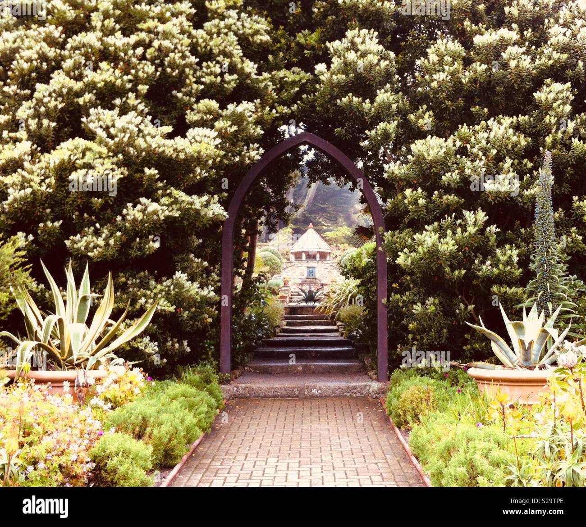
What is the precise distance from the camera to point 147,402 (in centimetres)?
570

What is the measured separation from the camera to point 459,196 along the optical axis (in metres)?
7.92

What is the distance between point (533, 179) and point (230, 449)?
5449 millimetres

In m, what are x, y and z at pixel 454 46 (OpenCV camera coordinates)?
(2.45, -3.30, 8.21)

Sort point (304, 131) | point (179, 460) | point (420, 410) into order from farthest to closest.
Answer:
1. point (304, 131)
2. point (420, 410)
3. point (179, 460)

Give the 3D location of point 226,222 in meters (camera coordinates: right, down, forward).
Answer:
(-1.10, -0.68, 8.89)

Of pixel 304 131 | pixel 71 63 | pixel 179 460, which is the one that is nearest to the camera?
pixel 179 460

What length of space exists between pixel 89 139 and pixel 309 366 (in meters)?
5.35

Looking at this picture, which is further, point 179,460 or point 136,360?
point 136,360

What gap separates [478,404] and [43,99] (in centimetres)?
666

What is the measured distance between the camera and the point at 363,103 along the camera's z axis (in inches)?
339

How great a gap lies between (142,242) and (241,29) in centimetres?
397

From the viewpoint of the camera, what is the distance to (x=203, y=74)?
27.6 feet

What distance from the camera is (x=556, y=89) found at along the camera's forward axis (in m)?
7.64

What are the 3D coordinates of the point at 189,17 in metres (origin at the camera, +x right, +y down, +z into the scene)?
(-1.63, -3.88, 8.55)

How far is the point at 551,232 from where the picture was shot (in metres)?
6.57

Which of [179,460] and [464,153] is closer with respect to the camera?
[179,460]

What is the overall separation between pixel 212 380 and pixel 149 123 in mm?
3688

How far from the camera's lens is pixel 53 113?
7.35m

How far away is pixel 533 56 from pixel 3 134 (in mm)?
7715

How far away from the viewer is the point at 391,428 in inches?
265

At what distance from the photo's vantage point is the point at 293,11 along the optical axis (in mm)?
9750

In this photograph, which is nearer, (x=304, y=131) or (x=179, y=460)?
(x=179, y=460)
